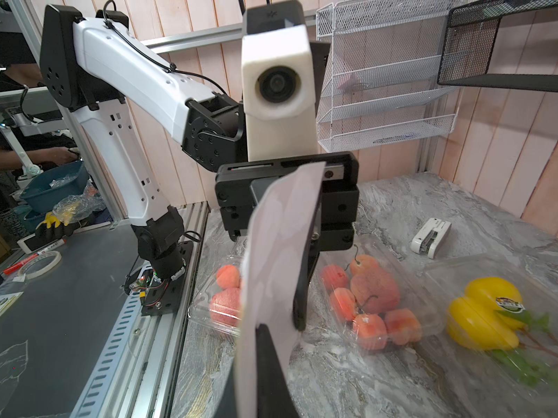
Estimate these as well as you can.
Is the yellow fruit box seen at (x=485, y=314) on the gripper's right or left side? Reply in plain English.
It's right for the yellow fruit box seen at (x=485, y=314).

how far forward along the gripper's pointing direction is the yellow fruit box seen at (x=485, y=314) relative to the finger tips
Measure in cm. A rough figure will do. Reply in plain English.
The yellow fruit box seen at (x=485, y=314): 14 centimetres.

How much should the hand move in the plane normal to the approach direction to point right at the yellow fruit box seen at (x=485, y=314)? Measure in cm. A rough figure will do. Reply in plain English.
The in-plane displacement from the gripper axis to the yellow fruit box seen at (x=485, y=314) amounts to 28 centimetres to the right and 15 centimetres down.

